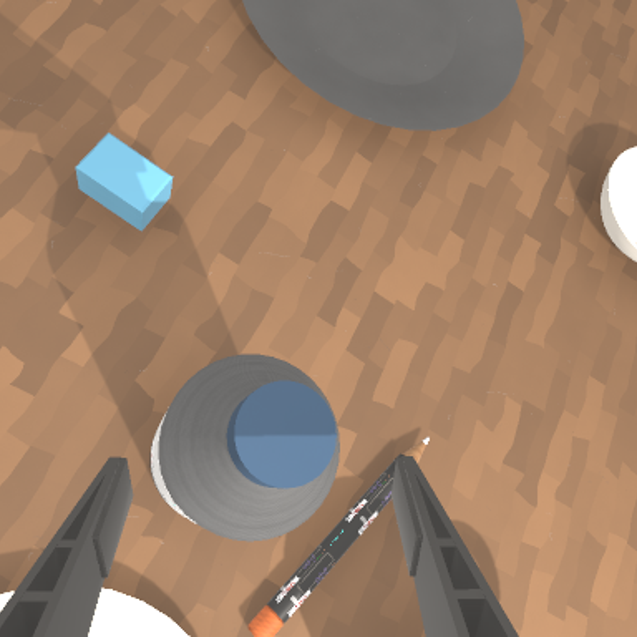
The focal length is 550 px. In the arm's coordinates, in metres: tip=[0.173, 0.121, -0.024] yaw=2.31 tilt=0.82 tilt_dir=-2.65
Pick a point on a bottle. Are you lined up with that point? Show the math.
Bottle: at (259, 443)
Going straight down, the gripper lands at: (255, 476)
Gap right in the image: about 0.001 m
Gap up in the image: about 0.009 m
Image right, in the arm's axes = (cos(yaw), sin(yaw)) = (cos(2.31), sin(2.31)) = (-0.674, 0.739)
Image up, in the arm's axes = (-sin(yaw), cos(yaw)) = (-0.739, -0.674)
Move = gap right * image right + gap up * image up = 0.001 * (-0.674, 0.739) + 0.009 * (-0.739, -0.674) = (-0.007, -0.005) m
Goal = tip + move = (0.173, 0.121) + (-0.007, -0.005) = (0.166, 0.116) m
Distance to move = sqrt((-0.007)^2 + (-0.005)^2) = 0.009 m
Lined up (within 0.02 m)? 0.009 < 0.02, so yes
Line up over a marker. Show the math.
Marker: at (329, 551)
Going straight down, the gripper lands at: (255, 476)
Gap right in the image: about 0.068 m
Gap up in the image: about -0.035 m
Image right, in the arm's axes = (cos(yaw), sin(yaw)) = (cos(2.31), sin(2.31)) = (-0.674, 0.739)
Image up, in the arm's axes = (-sin(yaw), cos(yaw)) = (-0.739, -0.674)
Move = gap right * image right + gap up * image up = 0.068 * (-0.674, 0.739) + (-0.035) * (-0.739, -0.674) = (-0.020, 0.074) m
Goal = tip + move = (0.173, 0.121) + (-0.020, 0.074) = (0.153, 0.195) m
Distance to move = sqrt((-0.020)^2 + 0.074^2) = 0.077 m
Already lined up (within 0.02 m)? 0.077 >= 0.02, so no
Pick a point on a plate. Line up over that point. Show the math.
Plate: at (398, 55)
Going straight down, the gripper lands at: (255, 476)
Gap right in the image: about 0.129 m
Gap up in the image: about 0.293 m
Image right, in the arm's axes = (cos(yaw), sin(yaw)) = (cos(2.31), sin(2.31)) = (-0.674, 0.739)
Image up, in the arm's axes = (-sin(yaw), cos(yaw)) = (-0.739, -0.674)
Move = gap right * image right + gap up * image up = 0.129 * (-0.674, 0.739) + 0.293 * (-0.739, -0.674) = (-0.303, -0.102) m
Goal = tip + move = (0.173, 0.121) + (-0.303, -0.102) = (-0.130, 0.019) m
Distance to move = sqrt((-0.303)^2 + (-0.102)^2) = 0.320 m
Already lined up (within 0.02 m)? 0.320 >= 0.02, so no
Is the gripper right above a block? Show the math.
Block: at (123, 181)
Going straight down, the gripper lands at: (255, 476)
Gap right in the image: about -0.049 m
Gap up in the image: about 0.150 m
Image right, in the arm's axes = (cos(yaw), sin(yaw)) = (cos(2.31), sin(2.31)) = (-0.674, 0.739)
Image up, in the arm's axes = (-sin(yaw), cos(yaw)) = (-0.739, -0.674)
Move = gap right * image right + gap up * image up = -0.049 * (-0.674, 0.739) + 0.150 * (-0.739, -0.674) = (-0.078, -0.137) m
Goal = tip + move = (0.173, 0.121) + (-0.078, -0.137) = (0.095, -0.016) m
Distance to move = sqrt((-0.078)^2 + (-0.137)^2) = 0.158 m
Lined up (within 0.02 m)? 0.158 >= 0.02, so no
